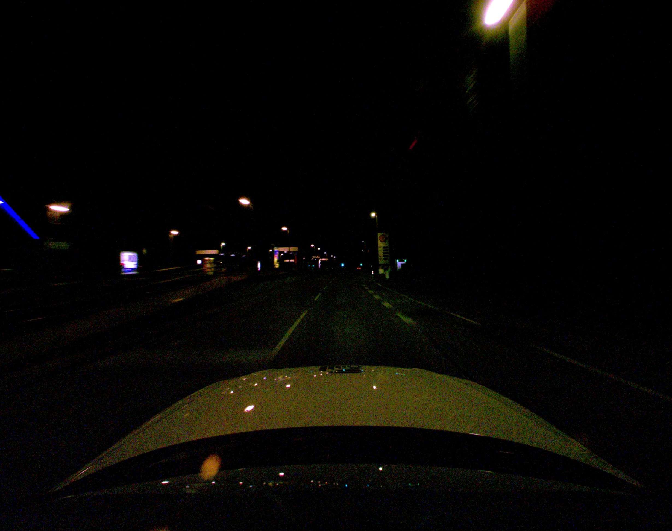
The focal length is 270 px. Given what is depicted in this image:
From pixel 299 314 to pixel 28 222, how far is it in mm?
51074

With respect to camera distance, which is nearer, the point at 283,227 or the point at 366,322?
the point at 366,322

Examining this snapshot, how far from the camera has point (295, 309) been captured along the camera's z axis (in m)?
9.38

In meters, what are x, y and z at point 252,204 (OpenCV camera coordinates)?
(-4.58, -3.34, 14.71)

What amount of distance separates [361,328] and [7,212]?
4475cm

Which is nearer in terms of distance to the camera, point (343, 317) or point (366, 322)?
point (366, 322)

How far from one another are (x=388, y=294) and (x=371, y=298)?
1.79m

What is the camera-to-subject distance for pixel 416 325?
6.48m

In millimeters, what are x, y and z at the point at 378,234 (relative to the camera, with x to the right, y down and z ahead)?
(6260, -4435, 38512)

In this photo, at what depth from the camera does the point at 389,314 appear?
7983mm

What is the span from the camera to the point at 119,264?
140 ft

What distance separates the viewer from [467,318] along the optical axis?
22.1ft

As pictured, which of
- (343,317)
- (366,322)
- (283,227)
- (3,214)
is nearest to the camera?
(366,322)

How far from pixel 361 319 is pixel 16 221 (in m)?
44.5

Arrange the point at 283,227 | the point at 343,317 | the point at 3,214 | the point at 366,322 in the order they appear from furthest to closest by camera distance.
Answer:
the point at 3,214
the point at 283,227
the point at 343,317
the point at 366,322

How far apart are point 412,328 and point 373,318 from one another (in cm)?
148

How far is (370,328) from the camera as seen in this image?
6.31m

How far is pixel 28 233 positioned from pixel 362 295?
42258mm

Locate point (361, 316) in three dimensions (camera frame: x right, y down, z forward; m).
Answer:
(0.76, 1.49, 7.77)

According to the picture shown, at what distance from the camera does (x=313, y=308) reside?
964 cm

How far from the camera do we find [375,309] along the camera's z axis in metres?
8.98

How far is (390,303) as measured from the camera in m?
10.4
